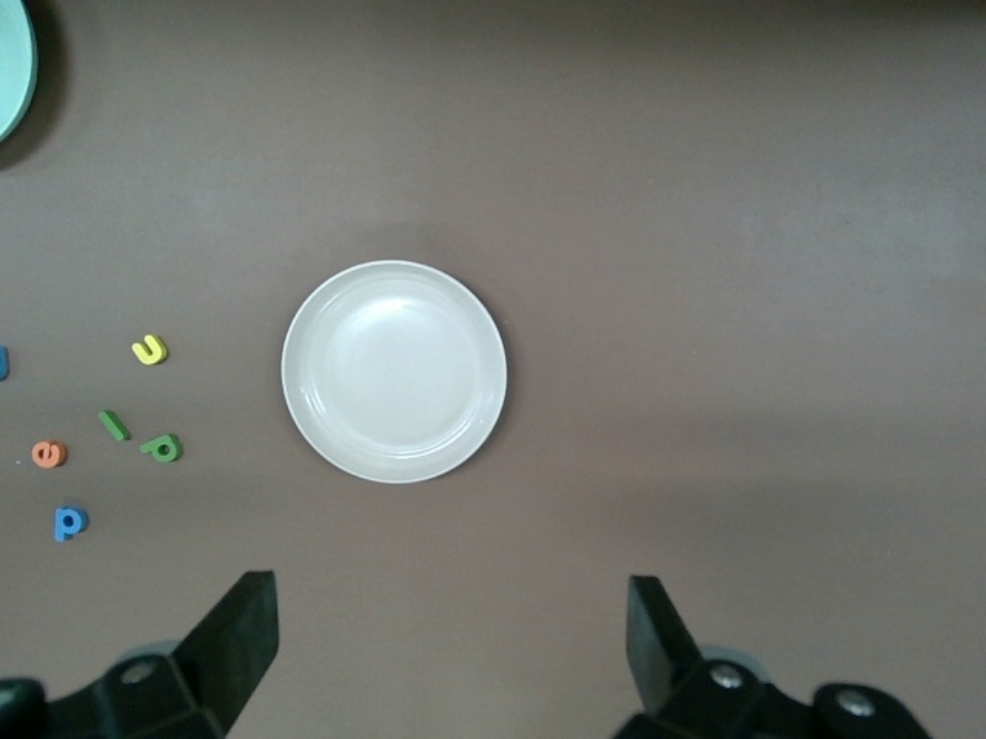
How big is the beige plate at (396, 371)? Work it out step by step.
Physical size ≈ 20.1 cm
Edges: (281, 372), (507, 372)
Size in the image = 507 − 281 = 226 px
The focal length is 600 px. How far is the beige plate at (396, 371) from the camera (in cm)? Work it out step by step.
Depth = focal length × physical size ÷ size in the image = 600 × 20.1 ÷ 226 = 53.4 cm
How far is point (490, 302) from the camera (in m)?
0.541
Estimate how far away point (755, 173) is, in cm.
52.4
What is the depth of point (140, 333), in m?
0.550
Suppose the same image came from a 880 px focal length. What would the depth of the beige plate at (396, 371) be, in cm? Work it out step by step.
Depth = focal length × physical size ÷ size in the image = 880 × 20.1 ÷ 226 = 78.3 cm
